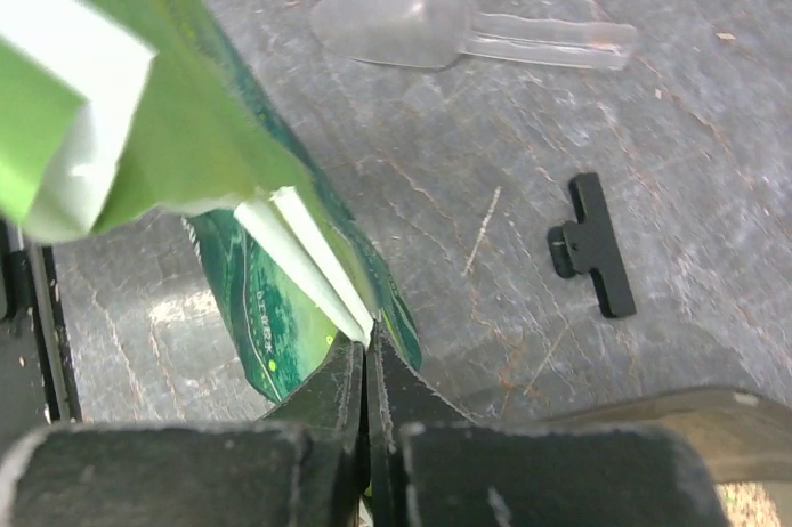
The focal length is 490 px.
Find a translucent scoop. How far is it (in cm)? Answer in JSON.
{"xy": [409, 33], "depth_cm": 37.2}
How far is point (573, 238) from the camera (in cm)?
32.3
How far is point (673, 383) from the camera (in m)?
0.32
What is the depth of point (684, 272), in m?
0.33
